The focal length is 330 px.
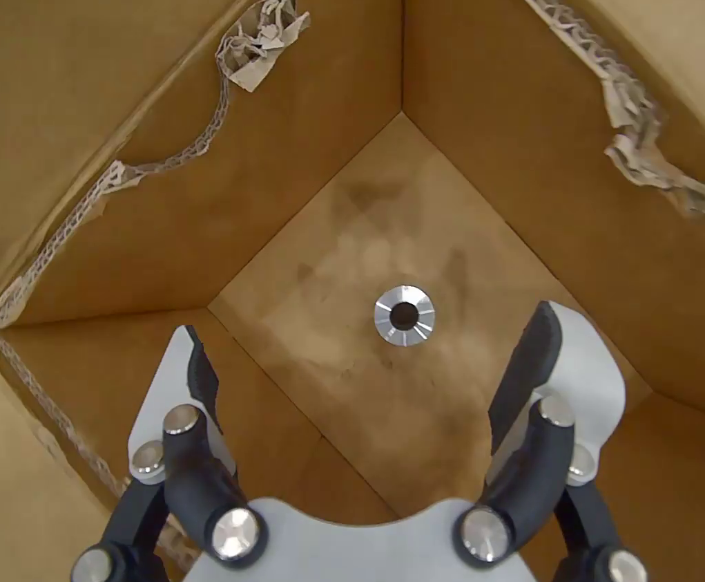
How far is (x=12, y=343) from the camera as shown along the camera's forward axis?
13.4 cm

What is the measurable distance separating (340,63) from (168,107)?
84 mm

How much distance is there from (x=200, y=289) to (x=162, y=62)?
0.16 meters

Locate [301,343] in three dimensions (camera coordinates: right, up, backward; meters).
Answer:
(-0.042, -0.046, -0.268)

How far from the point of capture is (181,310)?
9.68 inches

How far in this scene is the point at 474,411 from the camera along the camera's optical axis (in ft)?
0.82

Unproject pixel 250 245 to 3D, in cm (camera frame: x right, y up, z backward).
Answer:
(-7.6, 3.0, -25.1)

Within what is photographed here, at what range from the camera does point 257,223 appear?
23.1 cm

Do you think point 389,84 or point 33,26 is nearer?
point 33,26

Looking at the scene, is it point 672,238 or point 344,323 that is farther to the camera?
point 344,323

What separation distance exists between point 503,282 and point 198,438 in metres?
0.22

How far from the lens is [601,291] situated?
0.20 metres

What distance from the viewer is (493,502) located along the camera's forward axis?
60 millimetres

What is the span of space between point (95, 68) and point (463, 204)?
0.22 meters

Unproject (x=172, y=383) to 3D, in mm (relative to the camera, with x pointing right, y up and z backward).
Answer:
(-52, -27, -97)

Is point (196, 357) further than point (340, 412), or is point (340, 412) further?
point (340, 412)

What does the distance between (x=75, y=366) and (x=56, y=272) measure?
4.4cm

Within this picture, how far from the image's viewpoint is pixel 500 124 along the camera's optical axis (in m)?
0.16

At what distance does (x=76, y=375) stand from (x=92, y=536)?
64 millimetres

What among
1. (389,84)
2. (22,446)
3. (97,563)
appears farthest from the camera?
(389,84)

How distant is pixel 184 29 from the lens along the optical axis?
0.11 m

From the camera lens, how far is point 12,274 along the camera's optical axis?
128 millimetres

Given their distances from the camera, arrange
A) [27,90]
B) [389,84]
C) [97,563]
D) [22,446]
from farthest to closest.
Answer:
[389,84]
[22,446]
[27,90]
[97,563]
